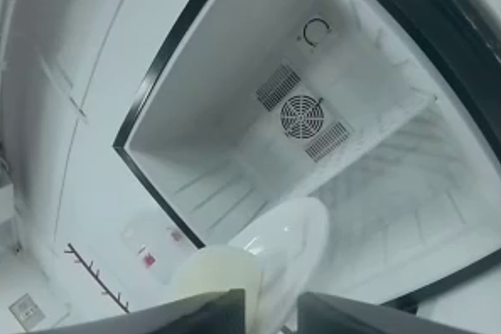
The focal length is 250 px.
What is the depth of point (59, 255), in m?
2.505
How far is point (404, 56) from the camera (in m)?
0.227
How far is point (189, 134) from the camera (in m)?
0.486
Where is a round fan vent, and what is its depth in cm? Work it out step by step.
Pixel: (301, 113)
Endpoints: (301, 95), (301, 139)
Span in pixels = 139 - 95 = 44 px
Physical span ≈ 8.1 cm
Depth = focal length × physical span / span in pixels = 250 × 8.1 / 44 = 46.0 cm
